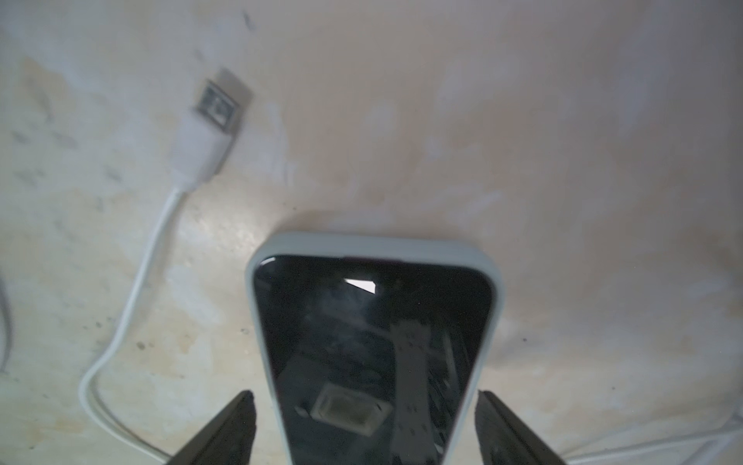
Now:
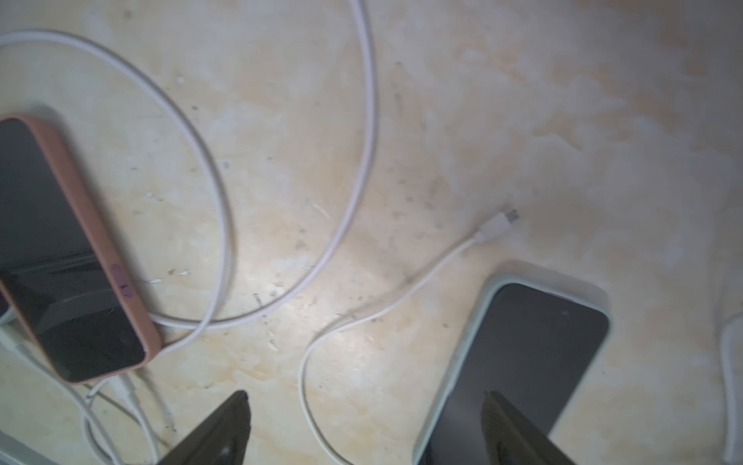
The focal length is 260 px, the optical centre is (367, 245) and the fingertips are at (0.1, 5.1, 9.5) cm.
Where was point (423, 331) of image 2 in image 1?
[218, 344]
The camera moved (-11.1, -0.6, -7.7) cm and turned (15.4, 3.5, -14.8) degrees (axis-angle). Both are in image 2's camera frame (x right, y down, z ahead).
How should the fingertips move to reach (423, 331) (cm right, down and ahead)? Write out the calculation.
In image 1: (218, 344)
Lens distortion: small
Without the rotation = (218, 344) rotated by (-15.4, -3.5, 14.8) degrees = (139, 387)
Shift in x = 139 − 423 = -284 px
Pixels from centre = 139 − 367 = -228 px
Depth = (focal length × move right − pixels from centre × move ahead) ÷ shift = (260 × (-11.1) − (-228) × (-7.7)) ÷ (-284) = (-2886 − 1755.6) ÷ (-284) = -4641.6 ÷ (-284) = 16.3 cm
Right of the camera ≈ 3.5 cm
Down from the camera ≈ 5.0 cm
From the fingertips = (right, down, depth) − fingertips = (3.5, 5.0, 16.3) − (0.1, 5.1, 9.5) = (3.4, -0.1, 6.8) cm
Between the fingers? no
